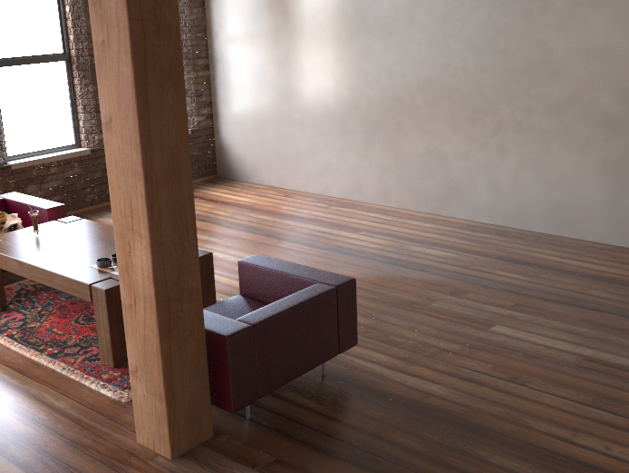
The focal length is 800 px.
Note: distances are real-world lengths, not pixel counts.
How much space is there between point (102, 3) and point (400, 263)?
396 cm

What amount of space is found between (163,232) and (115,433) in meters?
1.29

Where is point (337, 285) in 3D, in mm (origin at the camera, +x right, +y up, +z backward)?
(138, -291, -4798)

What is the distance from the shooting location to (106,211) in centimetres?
901

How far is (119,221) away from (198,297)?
0.55 metres

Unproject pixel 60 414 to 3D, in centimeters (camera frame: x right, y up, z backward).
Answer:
(-146, -102, -466)

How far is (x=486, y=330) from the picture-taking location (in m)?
5.54

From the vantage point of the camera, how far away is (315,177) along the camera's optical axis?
938 cm

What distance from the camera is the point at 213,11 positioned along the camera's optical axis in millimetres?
9824

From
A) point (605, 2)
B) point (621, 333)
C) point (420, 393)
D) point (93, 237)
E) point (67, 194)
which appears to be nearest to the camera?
point (420, 393)

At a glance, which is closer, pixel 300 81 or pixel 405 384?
pixel 405 384

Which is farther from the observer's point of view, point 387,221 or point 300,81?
point 300,81

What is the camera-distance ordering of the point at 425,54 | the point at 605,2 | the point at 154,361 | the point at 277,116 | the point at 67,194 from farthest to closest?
the point at 277,116, the point at 67,194, the point at 425,54, the point at 605,2, the point at 154,361

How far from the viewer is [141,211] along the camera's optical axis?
12.4 ft

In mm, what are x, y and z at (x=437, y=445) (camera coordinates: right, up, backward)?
(637, -1080, -4183)

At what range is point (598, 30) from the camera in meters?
6.80

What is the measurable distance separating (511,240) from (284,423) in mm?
3734

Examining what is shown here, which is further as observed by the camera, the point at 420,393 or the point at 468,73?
the point at 468,73

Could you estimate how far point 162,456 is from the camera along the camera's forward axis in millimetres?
4197

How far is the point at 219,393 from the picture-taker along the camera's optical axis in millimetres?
4305

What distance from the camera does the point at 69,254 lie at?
5.73 metres

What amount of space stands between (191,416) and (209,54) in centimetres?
672

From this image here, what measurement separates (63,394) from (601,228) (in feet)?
15.9
